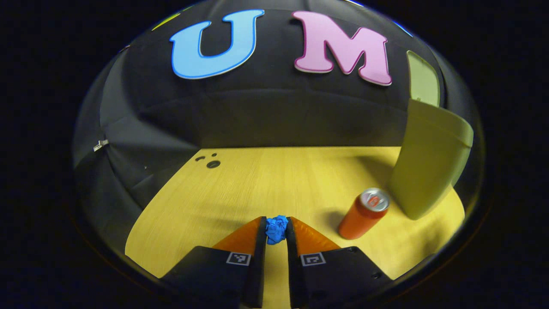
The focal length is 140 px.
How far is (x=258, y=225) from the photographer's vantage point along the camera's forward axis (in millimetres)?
117

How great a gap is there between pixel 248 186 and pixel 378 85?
55.9 centimetres

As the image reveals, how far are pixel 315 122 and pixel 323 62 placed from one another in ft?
0.780

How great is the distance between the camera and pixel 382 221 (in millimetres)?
216

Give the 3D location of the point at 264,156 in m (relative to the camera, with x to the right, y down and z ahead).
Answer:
(-0.036, -0.005, 0.504)

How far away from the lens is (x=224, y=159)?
1.642 feet

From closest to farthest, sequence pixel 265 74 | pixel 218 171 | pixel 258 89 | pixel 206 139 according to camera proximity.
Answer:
1. pixel 265 74
2. pixel 258 89
3. pixel 218 171
4. pixel 206 139

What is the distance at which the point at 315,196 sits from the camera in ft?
1.062

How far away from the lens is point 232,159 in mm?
495

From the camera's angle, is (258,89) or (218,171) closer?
(258,89)

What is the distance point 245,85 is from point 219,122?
0.174 meters

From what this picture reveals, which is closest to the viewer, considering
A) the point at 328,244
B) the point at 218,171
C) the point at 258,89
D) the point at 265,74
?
the point at 328,244

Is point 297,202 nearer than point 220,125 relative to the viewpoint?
Yes

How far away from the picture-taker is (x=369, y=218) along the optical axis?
15.1 centimetres

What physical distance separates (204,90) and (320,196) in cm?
49.1

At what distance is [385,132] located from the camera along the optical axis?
1.339 ft

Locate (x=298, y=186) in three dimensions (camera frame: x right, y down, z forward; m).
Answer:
(0.065, 0.086, 0.362)

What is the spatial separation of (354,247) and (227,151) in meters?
0.562

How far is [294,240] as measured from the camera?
9.0 cm

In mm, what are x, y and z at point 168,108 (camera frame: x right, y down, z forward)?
(-399, -212, 370)

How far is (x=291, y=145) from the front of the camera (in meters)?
0.522

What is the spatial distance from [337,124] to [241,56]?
403 millimetres

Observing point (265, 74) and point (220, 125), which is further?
point (220, 125)
